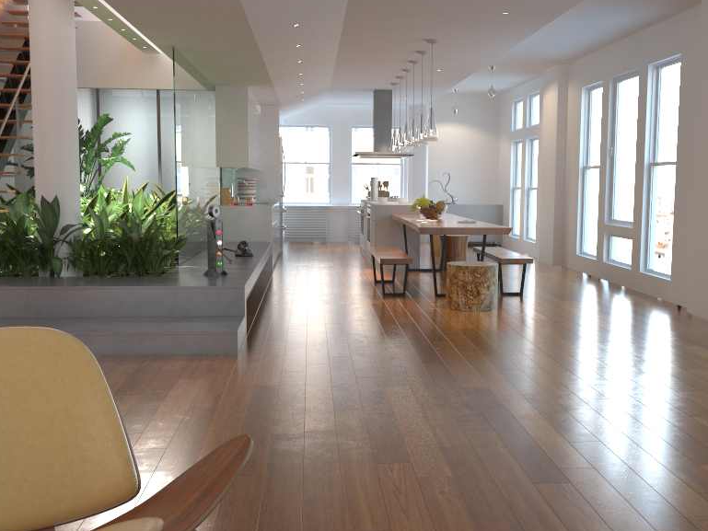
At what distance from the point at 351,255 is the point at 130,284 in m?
6.74

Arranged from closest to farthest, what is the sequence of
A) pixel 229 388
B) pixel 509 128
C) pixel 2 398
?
pixel 2 398, pixel 229 388, pixel 509 128

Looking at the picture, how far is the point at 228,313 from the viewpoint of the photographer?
19.4 feet

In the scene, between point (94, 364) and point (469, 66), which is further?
point (469, 66)

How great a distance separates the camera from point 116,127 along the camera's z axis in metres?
10.6

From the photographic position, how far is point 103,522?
272cm

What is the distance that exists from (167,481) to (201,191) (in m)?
5.98

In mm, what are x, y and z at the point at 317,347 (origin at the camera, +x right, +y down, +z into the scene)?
(-249, 557, 5561)

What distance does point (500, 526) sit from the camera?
2.65m

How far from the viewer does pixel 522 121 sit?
43.2 feet

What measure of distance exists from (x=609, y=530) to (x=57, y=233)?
5053mm

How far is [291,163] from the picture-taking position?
50.0 ft

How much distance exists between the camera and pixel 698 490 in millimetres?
2955

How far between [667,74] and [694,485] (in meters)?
6.00

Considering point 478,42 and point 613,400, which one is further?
point 478,42

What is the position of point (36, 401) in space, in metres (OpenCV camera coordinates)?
(-0.80, 0.35, 2.11)

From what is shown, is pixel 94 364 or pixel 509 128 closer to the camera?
pixel 94 364

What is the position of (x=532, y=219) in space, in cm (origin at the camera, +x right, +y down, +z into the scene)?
(283, -73, 1284)

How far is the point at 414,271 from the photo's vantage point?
405 inches

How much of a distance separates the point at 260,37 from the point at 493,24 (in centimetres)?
210

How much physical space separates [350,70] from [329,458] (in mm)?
7780

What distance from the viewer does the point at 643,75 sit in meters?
8.33

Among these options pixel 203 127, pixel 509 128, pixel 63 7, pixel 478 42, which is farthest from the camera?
pixel 509 128
